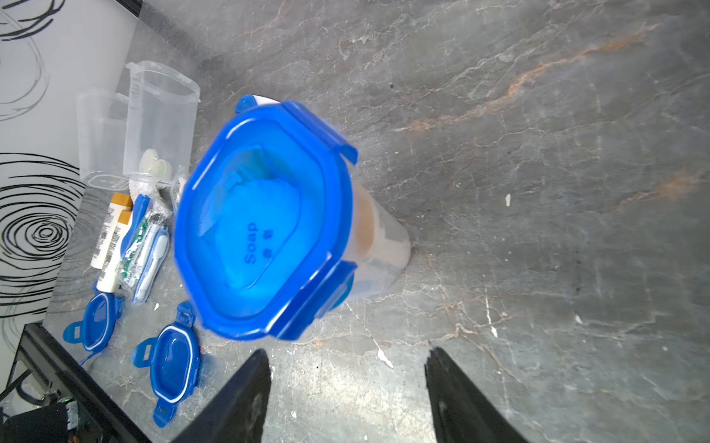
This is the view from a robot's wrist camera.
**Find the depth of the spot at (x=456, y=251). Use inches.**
~7.6 in

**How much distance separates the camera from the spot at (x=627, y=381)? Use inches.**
~5.6 in

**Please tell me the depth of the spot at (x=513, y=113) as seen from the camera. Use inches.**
~7.7 in

